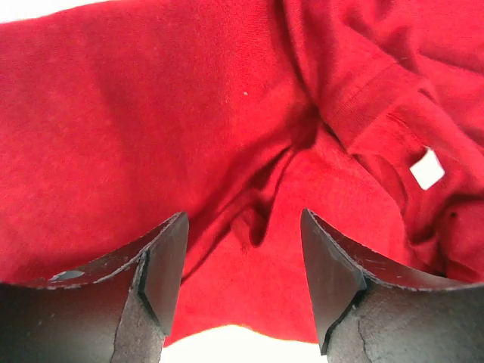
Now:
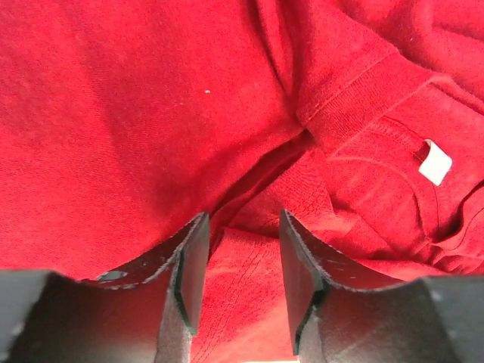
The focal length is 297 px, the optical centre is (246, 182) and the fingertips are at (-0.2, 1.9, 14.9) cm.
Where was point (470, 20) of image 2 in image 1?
[451, 41]
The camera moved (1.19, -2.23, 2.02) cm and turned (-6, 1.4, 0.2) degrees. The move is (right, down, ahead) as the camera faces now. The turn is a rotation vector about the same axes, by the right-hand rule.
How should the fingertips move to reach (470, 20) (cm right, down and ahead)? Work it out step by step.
In image 1: (451, 41)
Lens distortion: too large to triangulate
Depth by eye ≈ 14.1 cm
Right of the camera ≈ 10.8 cm
Down from the camera ≈ -7.8 cm
Offset = (right, down, depth) − fingertips = (10.8, -7.8, 14.1) − (-0.2, 1.9, 14.9) = (11.0, -9.7, -0.8) cm
Would closing now pinch that exact spot? no
